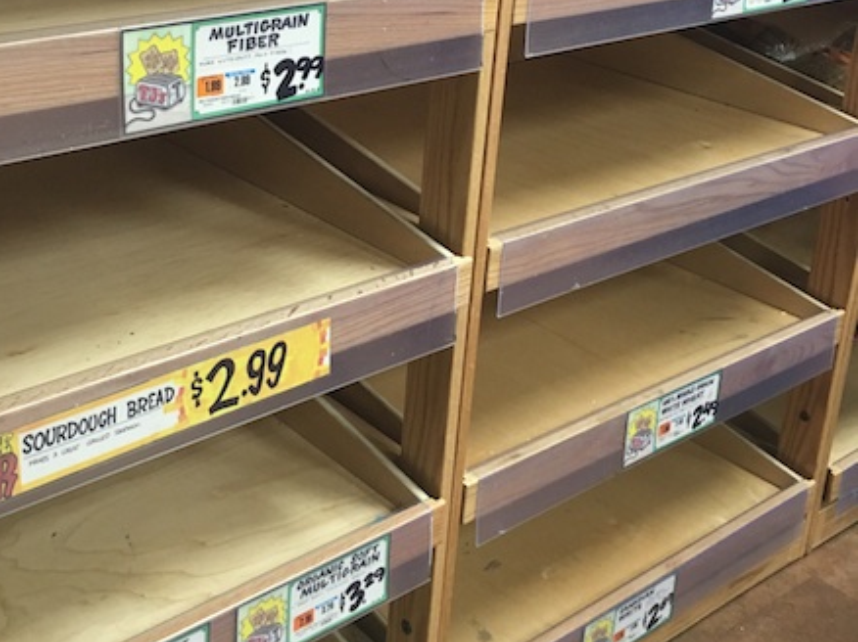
wondering how long the small price tag near (222, 67) is 0.17 meters
Please tell me the depth of the customer choice winner label near (71, 443) as seen from the camera. 1.56 meters
